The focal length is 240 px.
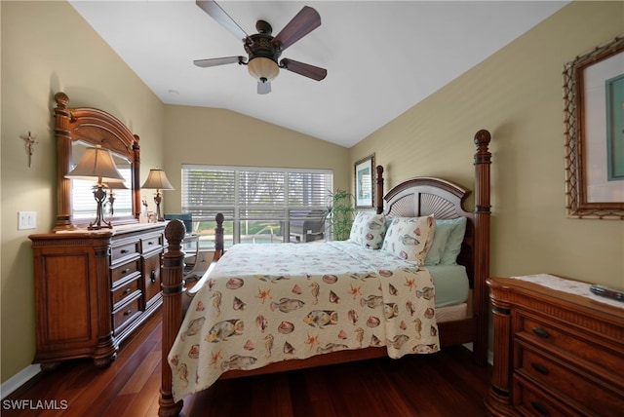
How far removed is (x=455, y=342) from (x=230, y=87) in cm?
384

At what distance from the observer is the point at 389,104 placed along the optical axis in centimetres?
293

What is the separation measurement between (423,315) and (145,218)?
11.3 ft

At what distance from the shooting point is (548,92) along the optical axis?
1.52 m

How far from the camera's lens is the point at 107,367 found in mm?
1789

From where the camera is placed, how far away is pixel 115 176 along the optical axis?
200cm

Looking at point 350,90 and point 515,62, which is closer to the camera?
point 515,62

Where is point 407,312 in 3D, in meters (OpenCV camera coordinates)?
(0.65, 0.71, 1.61)

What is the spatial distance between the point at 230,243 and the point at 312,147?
2391 millimetres

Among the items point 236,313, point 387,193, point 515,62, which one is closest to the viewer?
point 236,313

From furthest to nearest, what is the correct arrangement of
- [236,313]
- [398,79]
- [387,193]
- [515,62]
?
1. [387,193]
2. [398,79]
3. [515,62]
4. [236,313]

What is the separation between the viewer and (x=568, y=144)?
1399mm

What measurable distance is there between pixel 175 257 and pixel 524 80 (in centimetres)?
257

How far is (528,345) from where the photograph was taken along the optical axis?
1.20 metres

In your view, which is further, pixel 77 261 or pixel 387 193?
pixel 387 193

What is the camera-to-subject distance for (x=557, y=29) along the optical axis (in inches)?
57.7

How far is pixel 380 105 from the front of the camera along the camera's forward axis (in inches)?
118

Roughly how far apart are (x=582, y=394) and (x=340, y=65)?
280cm

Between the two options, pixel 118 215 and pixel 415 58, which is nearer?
pixel 415 58

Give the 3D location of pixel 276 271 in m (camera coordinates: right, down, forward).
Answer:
(-0.24, 0.43, 1.63)

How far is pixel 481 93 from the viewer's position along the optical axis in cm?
198

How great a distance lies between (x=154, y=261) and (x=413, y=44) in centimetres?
335

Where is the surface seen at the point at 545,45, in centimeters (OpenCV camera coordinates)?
(151, -105, 153)
